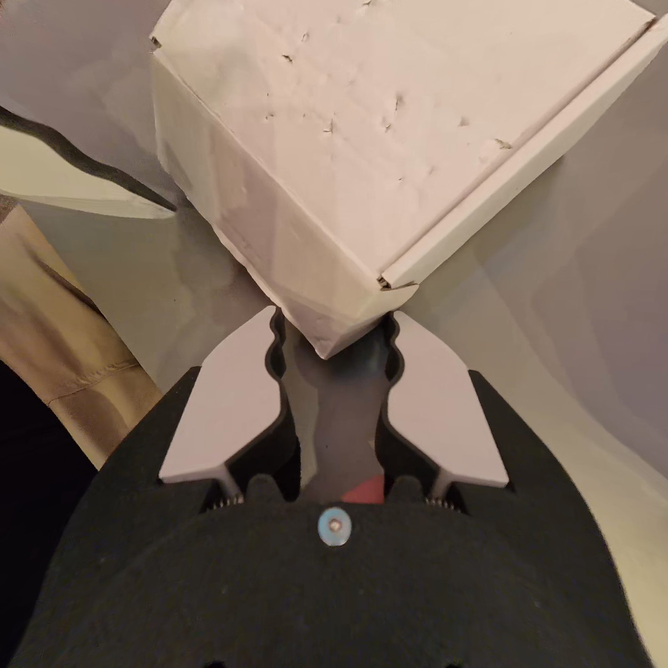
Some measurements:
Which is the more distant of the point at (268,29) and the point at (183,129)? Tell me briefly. The farther one is the point at (183,129).
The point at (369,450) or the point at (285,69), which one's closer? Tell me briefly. Going with the point at (285,69).
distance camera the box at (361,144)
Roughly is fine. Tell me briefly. The box at (361,144) sits about 10 cm away.
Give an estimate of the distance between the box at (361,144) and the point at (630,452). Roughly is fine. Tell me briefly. It comes to 17 cm.
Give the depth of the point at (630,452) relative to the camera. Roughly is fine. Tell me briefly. Its depth is about 12 cm.
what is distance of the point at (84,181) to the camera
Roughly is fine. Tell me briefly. Estimated at 10 cm.
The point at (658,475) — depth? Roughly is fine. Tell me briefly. 12 cm, roughly.
